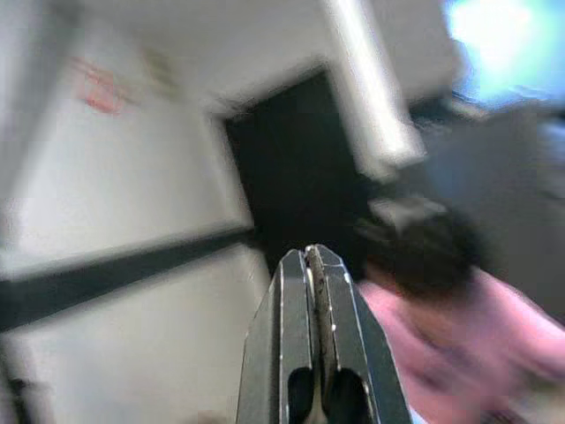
How far are the point at (256, 346) and the point at (332, 306) from each other?
(A) 1.9 cm
(B) 6.1 cm
(C) 3.4 cm
A

In the actual world, the point at (356, 374) is how far from the point at (274, 363)?
1.5 cm

i need the depth for the point at (325, 299)
(A) 30.0 cm
(B) 15.6 cm
(C) 8.2 cm
(D) 57.5 cm
C

depth from camera for the point at (335, 306)
(A) 7.9 cm
(B) 5.0 cm
(C) 12.5 cm
A

